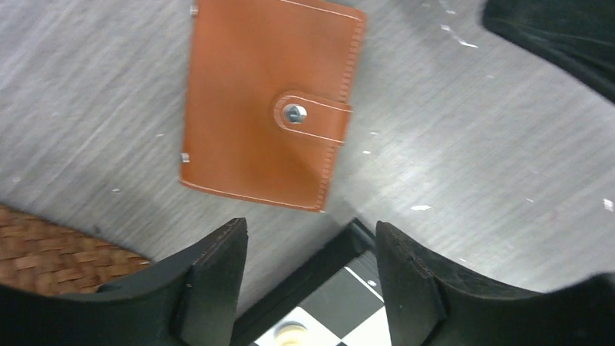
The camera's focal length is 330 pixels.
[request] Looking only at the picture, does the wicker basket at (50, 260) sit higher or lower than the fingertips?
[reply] The wicker basket at (50, 260) is lower in the picture.
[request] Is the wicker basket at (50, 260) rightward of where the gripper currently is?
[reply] no
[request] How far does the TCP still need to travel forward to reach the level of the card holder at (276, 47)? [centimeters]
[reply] About 6.7 cm, forward only.
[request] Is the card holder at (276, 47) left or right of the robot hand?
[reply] left
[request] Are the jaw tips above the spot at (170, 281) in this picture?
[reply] Yes.
